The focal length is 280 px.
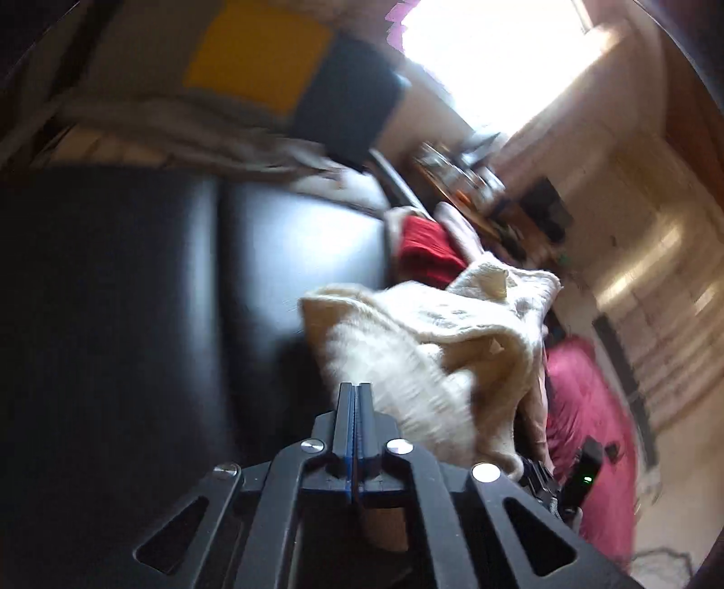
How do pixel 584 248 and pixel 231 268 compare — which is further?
pixel 584 248

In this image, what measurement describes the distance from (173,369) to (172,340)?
2.7 cm

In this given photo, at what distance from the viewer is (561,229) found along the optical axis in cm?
199.4

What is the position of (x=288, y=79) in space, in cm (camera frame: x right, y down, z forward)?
(-20.7, -72.7, 61.7)

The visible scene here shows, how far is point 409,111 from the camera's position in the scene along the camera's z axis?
109.7 centimetres

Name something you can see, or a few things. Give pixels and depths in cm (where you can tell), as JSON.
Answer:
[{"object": "cream knit sweater", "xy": [435, 345]}, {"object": "crimson ruffled cushion", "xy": [584, 408], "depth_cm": 86.8}, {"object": "black leather seat", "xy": [136, 295], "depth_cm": 20.2}, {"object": "red garment", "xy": [423, 254], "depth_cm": 43.8}]

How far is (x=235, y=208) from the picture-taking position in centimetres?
34.3

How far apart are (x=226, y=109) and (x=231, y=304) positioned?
2.149 ft

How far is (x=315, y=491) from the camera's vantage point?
6.6cm

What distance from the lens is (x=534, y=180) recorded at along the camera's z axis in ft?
5.799

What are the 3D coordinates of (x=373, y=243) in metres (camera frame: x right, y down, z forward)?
(0.032, -0.129, 0.499)

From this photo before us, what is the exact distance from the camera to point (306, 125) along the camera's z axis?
75.9cm

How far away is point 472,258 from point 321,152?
591 mm

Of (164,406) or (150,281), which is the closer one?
(164,406)

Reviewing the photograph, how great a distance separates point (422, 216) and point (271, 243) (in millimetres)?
363

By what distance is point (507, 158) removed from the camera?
4.311 feet

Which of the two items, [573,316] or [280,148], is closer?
[280,148]

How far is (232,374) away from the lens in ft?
0.735
